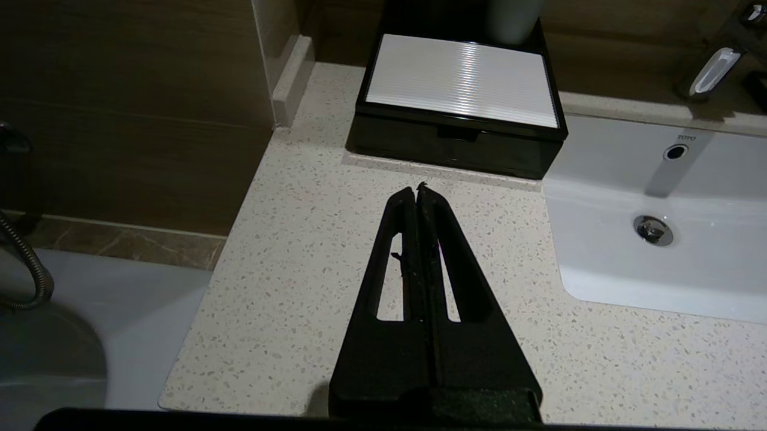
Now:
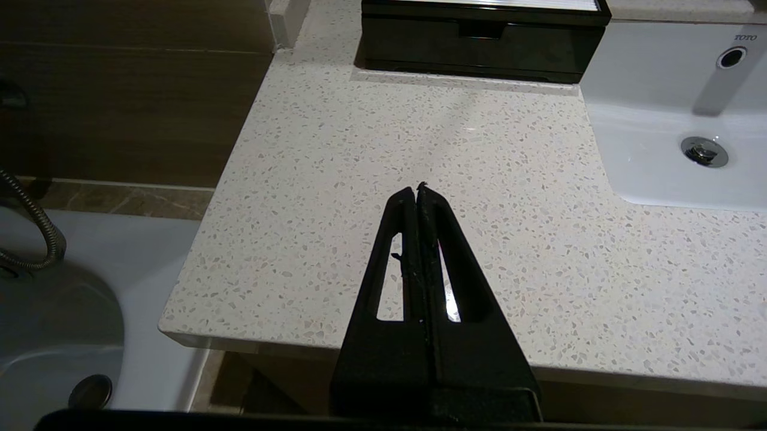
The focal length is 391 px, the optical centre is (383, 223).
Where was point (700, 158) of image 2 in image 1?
[649, 236]
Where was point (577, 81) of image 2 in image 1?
[541, 178]
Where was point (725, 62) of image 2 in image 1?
[670, 155]
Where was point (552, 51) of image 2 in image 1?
[519, 154]
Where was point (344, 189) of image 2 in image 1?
[331, 274]
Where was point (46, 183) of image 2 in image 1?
[35, 219]
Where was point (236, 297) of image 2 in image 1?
[230, 377]
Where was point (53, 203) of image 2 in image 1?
[42, 240]
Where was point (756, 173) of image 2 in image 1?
[694, 254]
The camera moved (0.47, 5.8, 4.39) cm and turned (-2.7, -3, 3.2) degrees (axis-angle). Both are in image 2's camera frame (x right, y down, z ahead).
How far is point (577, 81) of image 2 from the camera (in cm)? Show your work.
Same point in image 1: (541, 178)
Lens distortion: small
Corrected for the turn = (541, 178) rotated by (2.7, 3, -3.2) degrees = (563, 148)
Disparity in y = 148 - 81 = 67 px
Pixels from centre = 148 - 223 = -75 px
Depth = (focal length × move down - pixels from centre × move ahead) / disparity = (391 × 5.8 - (-75) × 4.39) / 67 = (2267.8 - (-329.25)) / 67 = 2597.05 / 67 = 38.8 cm
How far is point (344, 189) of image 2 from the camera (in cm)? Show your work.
Same point in image 1: (331, 274)
Lens distortion: small
Corrected for the turn = (331, 274) rotated by (2.7, 3, -3.2) degrees = (354, 257)
Disparity in y = 257 - 189 = 68 px
Pixels from centre = 257 - 223 = 34 px
Depth = (focal length × move down - pixels from centre × move ahead) / disparity = (391 × 5.8 - 34 × 4.39) / 68 = (2267.8 - 149.26) / 68 = 2118.54 / 68 = 31.2 cm
